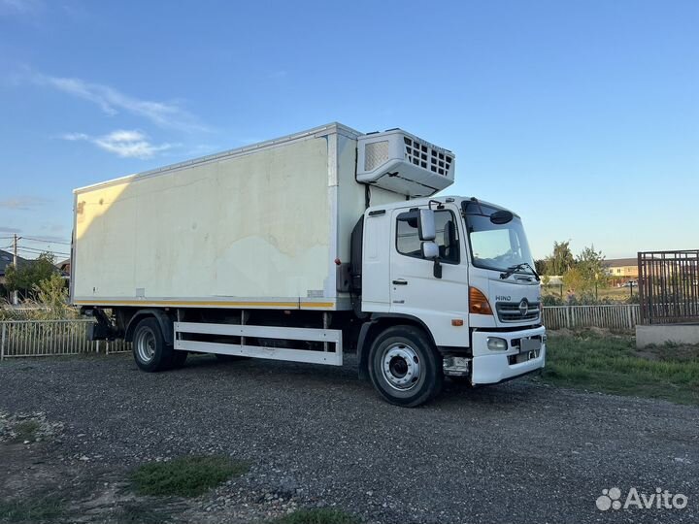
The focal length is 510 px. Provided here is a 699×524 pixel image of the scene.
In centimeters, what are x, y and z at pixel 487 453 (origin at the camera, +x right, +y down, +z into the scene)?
(134, 185, 489)

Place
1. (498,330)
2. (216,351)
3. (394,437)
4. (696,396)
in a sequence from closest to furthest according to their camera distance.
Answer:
(394,437), (498,330), (696,396), (216,351)

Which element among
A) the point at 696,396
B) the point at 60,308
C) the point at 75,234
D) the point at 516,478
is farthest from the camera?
the point at 60,308

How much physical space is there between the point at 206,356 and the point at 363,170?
286 inches

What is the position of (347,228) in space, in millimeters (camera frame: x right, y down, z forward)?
(-36, -494, 7449)

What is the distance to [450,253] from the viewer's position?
21.1 feet

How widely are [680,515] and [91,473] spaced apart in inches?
190

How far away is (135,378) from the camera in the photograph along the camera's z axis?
30.9 ft

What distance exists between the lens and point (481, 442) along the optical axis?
5223 millimetres

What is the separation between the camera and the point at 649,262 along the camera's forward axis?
12836mm

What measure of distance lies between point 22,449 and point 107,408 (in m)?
1.66

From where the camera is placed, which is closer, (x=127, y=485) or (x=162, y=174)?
(x=127, y=485)

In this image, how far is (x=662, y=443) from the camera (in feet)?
17.0

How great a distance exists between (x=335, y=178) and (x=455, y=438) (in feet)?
12.7

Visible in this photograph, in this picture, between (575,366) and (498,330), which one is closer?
(498,330)

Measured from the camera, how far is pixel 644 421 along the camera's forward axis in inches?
238

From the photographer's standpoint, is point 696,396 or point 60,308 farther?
point 60,308

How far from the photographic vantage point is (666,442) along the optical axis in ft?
17.1

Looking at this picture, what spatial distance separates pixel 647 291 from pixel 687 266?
3.94ft

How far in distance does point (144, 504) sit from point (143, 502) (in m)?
0.04

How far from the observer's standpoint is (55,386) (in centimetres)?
878

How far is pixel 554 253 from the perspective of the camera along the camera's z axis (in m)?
44.3

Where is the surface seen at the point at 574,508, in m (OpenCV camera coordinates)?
(1.64, 1.81, 3.70)
